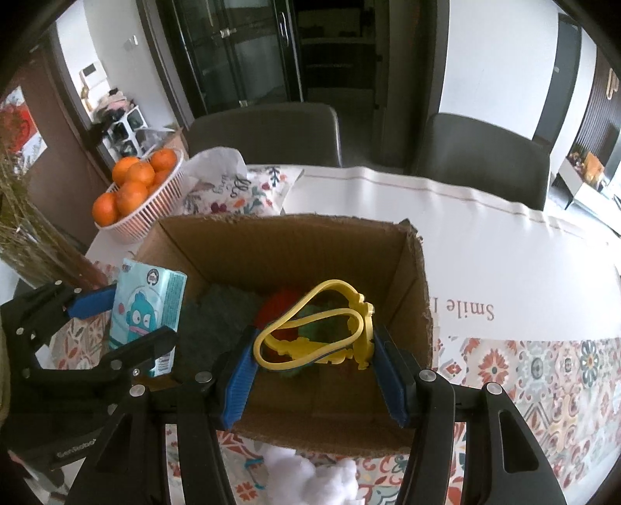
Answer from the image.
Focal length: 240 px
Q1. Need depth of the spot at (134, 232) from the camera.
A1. 14.9 inches

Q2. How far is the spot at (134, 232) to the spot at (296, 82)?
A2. 45.8 inches

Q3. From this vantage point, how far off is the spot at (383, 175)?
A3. 16.5 inches

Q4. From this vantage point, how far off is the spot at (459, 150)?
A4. 15.2 inches

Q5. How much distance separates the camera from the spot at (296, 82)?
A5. 40.1 inches

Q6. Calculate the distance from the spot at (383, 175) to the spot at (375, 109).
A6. 45.5 inches

